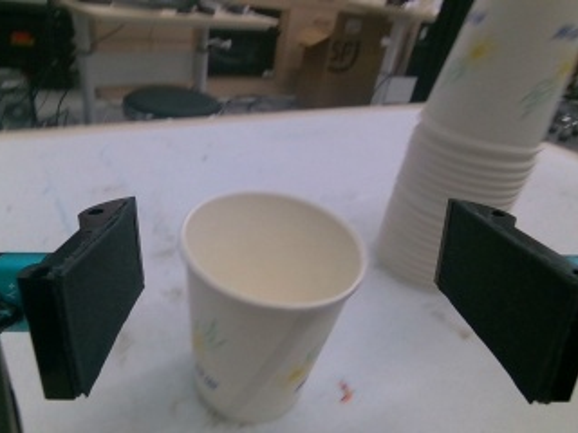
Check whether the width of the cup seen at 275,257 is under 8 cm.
Yes.
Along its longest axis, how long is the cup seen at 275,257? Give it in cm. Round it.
9 cm.
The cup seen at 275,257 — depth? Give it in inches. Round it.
7 in.
